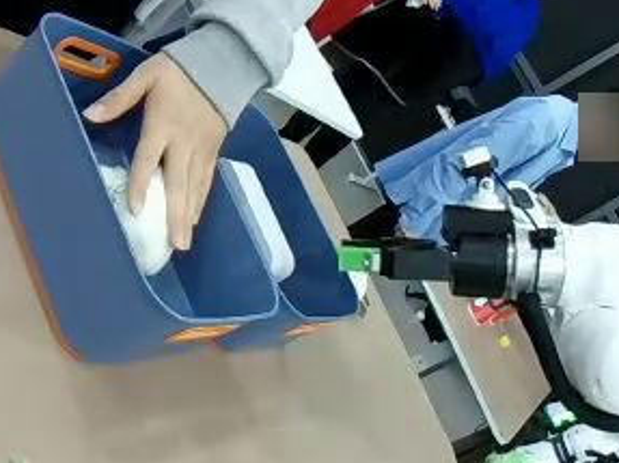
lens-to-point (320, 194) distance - 1.27 meters.
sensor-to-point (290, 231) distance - 0.89 meters.
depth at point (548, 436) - 2.30 meters.
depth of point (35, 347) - 0.52 meters.
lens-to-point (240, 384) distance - 0.74 meters.
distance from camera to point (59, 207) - 0.54 meters.
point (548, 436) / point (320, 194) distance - 1.44 meters.
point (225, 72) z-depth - 0.66 meters.
